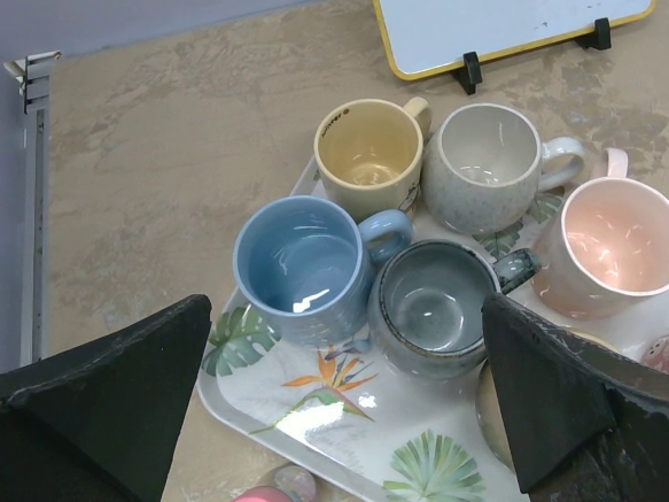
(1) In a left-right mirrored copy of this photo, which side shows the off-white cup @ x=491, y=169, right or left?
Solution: Left.
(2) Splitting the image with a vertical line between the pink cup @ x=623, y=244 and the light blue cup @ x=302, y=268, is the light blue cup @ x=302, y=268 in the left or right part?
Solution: Left.
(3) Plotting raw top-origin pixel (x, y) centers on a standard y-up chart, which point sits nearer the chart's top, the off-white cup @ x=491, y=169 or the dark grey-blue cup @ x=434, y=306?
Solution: The dark grey-blue cup.
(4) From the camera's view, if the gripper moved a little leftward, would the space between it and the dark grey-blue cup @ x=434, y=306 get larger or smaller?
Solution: Larger.
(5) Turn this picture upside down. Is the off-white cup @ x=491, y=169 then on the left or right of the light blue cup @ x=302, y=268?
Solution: Left.
